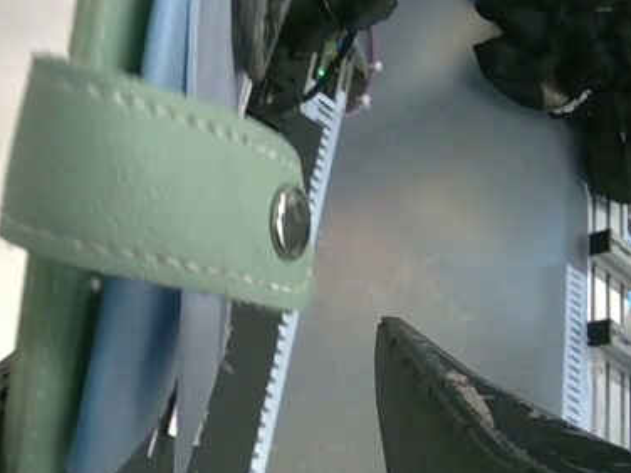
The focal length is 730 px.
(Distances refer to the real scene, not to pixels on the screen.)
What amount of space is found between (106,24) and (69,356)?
0.131 feet

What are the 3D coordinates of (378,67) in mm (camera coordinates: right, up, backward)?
(56, 157, -688)

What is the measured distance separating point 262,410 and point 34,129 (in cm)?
44.7

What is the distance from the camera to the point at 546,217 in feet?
2.714

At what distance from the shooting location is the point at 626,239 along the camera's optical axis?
2.949 feet

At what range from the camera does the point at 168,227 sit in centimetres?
8.0

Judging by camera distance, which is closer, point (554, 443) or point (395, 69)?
point (554, 443)

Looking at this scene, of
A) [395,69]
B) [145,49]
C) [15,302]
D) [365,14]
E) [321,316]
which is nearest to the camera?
[145,49]

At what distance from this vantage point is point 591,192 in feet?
2.989

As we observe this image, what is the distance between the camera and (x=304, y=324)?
552 millimetres

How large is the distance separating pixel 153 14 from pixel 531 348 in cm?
70.9

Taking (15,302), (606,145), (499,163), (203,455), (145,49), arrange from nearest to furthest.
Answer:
(145,49) → (15,302) → (203,455) → (499,163) → (606,145)

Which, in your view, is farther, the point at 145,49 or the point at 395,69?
the point at 395,69

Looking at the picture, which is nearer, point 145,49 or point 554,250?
point 145,49

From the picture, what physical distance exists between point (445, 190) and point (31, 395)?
657 millimetres

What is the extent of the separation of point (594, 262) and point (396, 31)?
354 millimetres

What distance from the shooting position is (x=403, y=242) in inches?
25.83

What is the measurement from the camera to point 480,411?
0.318 feet

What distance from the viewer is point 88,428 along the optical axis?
89mm

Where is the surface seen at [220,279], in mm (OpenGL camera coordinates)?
(-11, -5, -84)

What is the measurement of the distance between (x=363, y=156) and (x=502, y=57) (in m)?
0.254

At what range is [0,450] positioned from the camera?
3.46 inches

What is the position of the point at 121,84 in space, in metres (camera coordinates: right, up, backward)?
(-0.021, 0.017, -0.078)
